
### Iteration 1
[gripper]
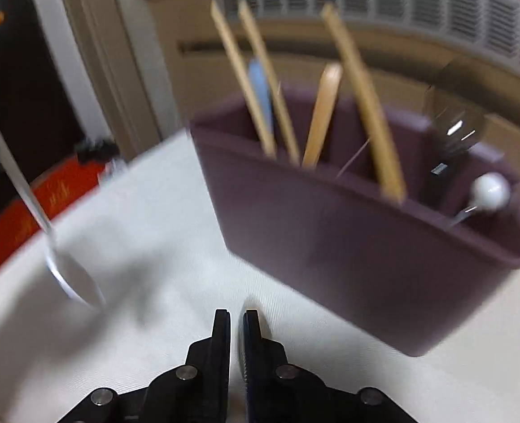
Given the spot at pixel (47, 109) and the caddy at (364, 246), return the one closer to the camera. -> The caddy at (364, 246).
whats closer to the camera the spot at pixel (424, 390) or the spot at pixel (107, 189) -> The spot at pixel (424, 390).
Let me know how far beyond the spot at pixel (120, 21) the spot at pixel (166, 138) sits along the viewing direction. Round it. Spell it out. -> Twenty-one centimetres.

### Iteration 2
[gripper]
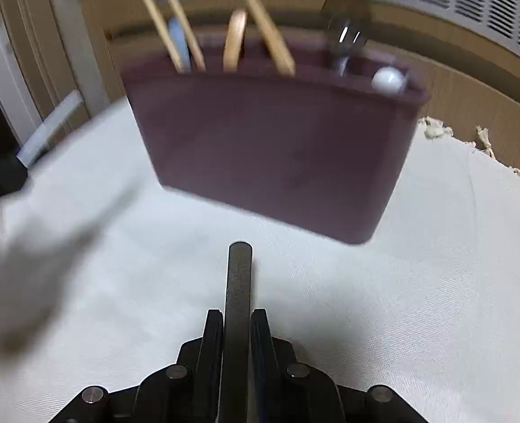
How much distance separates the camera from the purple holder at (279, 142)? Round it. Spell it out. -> Sixteen centimetres.
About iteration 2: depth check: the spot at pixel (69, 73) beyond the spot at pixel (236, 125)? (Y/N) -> Y.
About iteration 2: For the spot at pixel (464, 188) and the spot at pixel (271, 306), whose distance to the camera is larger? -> The spot at pixel (464, 188).
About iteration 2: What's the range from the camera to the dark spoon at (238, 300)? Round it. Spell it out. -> Fourteen centimetres.
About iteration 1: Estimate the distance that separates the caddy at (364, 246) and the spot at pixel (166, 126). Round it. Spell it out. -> Fifty-eight centimetres.
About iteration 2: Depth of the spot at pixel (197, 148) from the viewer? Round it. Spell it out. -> Nineteen centimetres.
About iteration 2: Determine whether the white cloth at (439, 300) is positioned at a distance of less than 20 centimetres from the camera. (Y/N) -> Y.
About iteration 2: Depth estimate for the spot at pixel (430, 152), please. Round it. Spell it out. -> Twenty-five centimetres.
